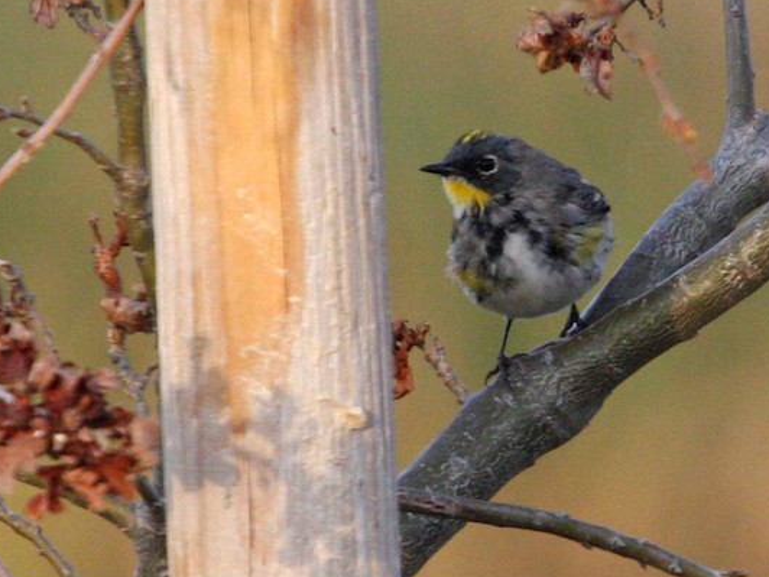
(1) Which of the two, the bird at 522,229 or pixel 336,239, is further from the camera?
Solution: bird at 522,229
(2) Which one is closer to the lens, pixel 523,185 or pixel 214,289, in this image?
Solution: pixel 214,289
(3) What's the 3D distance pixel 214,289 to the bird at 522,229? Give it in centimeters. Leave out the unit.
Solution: 63.6
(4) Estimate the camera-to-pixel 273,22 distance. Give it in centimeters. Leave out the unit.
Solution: 61.4
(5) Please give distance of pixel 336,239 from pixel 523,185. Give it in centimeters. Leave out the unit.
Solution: 66.4
